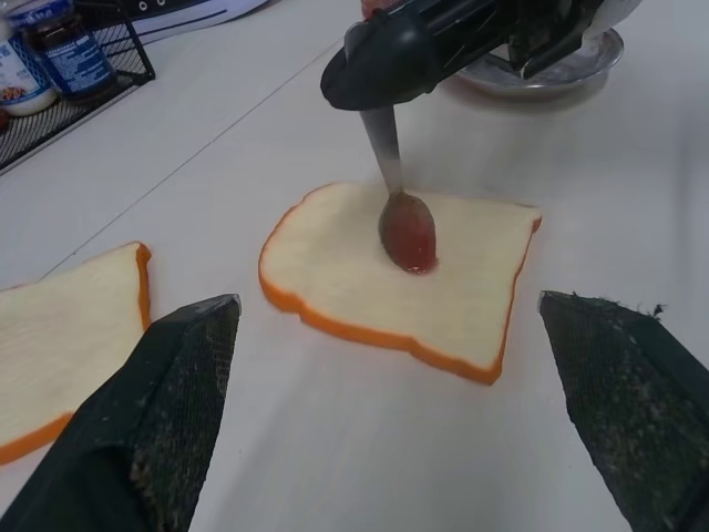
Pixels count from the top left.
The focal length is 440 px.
So how far away from us is the slice at (326,270) in this picture? Give it in m. Reply in plain English.

The depth is 0.244 m.

Set the gripper width for the red drop at (407,227): how wide is it? Give it in m. Reply in plain English.

Best guess: 0.030 m.

How far away does the red drop at (407,227) sit from the point where this was shot? Give it in m. Reply in plain English.

Maybe 0.225 m.

